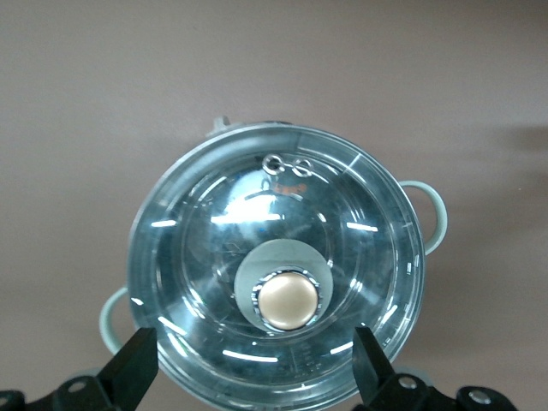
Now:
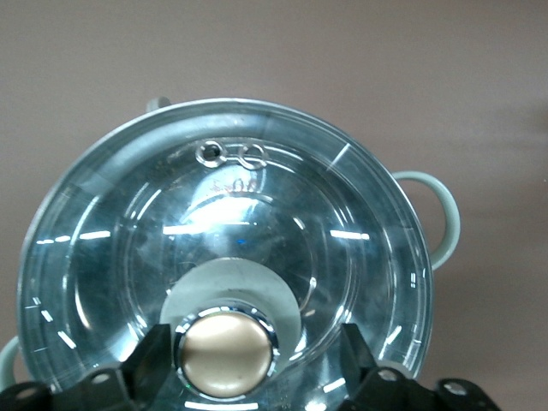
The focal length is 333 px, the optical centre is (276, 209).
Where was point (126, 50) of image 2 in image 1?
[182, 70]
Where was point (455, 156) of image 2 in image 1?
[448, 166]
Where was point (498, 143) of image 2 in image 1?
[483, 157]
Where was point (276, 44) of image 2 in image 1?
[305, 69]
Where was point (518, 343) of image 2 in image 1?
[492, 322]
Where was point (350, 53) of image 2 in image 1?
[366, 79]
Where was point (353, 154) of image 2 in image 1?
[371, 167]
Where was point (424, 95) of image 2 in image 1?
[424, 115]
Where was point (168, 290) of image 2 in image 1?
[227, 263]
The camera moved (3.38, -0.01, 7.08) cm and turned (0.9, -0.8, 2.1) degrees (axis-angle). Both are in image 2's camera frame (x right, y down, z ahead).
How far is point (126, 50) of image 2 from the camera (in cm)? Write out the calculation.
Same point in image 1: (182, 70)
Lens distortion: small
Corrected for the turn = (182, 70) rotated by (-0.9, 0.8, -2.1) degrees = (183, 80)
Shift in x = 183 - 126 = 57 px
Pixels from centre = 183 - 276 = -93 px
Depth = (focal length * move right - pixels from centre * move ahead) / shift = (333 * 3.38 - (-93) * 7.08) / 57 = (1125.54 - (-658.44)) / 57 = 1783.98 / 57 = 31.3 cm
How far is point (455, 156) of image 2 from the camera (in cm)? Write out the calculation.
Same point in image 1: (448, 166)
Lens distortion: small
Corrected for the turn = (448, 166) rotated by (-0.9, 0.8, -2.1) degrees = (452, 165)
Shift in y = 165 - 156 = 9 px, too small to triangulate
Depth ~ 33.6 cm
